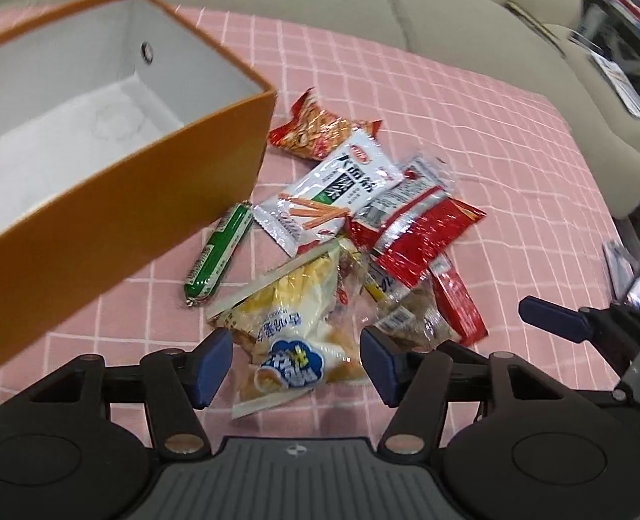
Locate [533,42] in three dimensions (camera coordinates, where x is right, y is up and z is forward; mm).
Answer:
(654, 636, 852)

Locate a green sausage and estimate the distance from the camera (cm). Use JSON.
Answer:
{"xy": [219, 257], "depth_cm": 26.0}

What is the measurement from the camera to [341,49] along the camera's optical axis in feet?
1.563

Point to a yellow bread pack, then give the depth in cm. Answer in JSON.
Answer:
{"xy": [289, 327], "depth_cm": 20.9}

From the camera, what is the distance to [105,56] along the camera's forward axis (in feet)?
0.952

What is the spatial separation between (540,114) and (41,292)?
79.5 centimetres

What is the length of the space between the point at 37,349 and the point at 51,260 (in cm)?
9.4

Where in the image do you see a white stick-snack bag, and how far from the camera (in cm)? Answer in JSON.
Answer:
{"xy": [329, 196], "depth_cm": 31.8}

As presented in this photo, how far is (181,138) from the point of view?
18.4 centimetres

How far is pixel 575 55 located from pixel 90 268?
4.840 ft

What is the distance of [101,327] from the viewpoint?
0.230 metres

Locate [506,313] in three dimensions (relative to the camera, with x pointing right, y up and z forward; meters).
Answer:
(0.187, -0.054, 0.341)

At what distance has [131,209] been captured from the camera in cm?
19.4

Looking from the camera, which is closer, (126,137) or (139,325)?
(139,325)

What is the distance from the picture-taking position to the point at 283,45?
0.441 meters

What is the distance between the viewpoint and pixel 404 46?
594mm

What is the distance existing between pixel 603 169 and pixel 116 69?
3.700 ft

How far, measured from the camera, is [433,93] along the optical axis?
489 mm

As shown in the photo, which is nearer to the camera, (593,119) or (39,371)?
(39,371)

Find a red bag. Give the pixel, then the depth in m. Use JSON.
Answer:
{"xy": [420, 232], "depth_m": 0.290}

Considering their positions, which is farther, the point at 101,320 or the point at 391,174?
the point at 391,174
